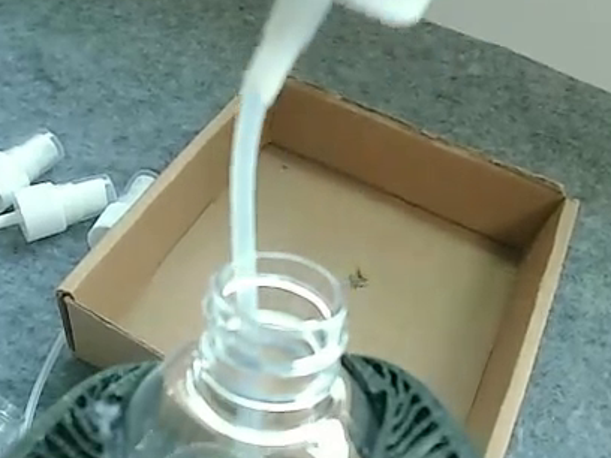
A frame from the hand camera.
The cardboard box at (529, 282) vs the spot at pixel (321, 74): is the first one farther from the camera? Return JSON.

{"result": false}

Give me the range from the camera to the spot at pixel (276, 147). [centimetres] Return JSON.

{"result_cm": 34.3}

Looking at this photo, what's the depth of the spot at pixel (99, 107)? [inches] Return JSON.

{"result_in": 13.7}

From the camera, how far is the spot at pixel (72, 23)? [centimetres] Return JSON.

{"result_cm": 39.1}

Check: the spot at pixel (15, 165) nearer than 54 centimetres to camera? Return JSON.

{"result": true}

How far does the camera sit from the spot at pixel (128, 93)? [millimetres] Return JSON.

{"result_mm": 358}

